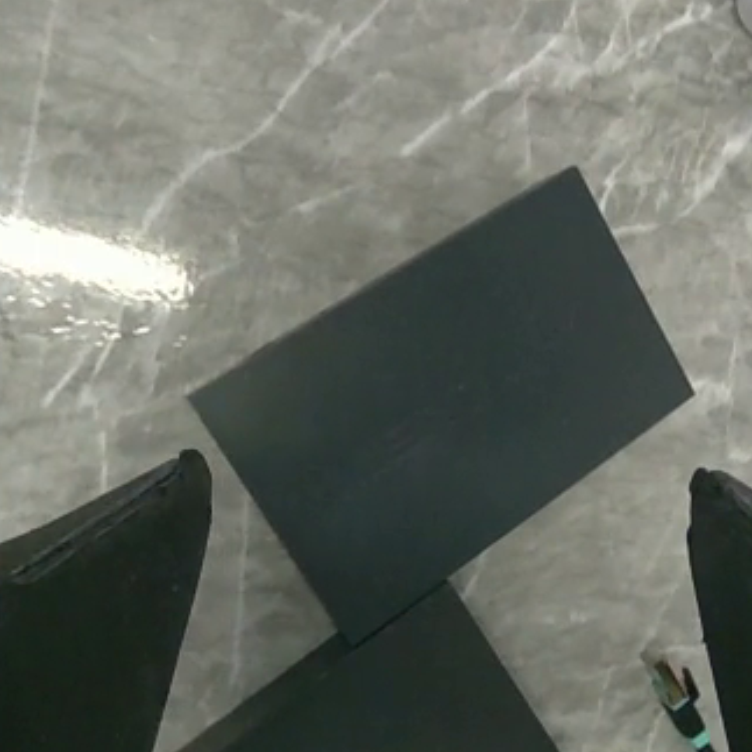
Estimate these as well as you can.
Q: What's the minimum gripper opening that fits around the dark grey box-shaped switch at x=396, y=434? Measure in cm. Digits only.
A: 9.8
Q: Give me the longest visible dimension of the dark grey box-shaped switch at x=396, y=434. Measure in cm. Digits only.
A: 15.6
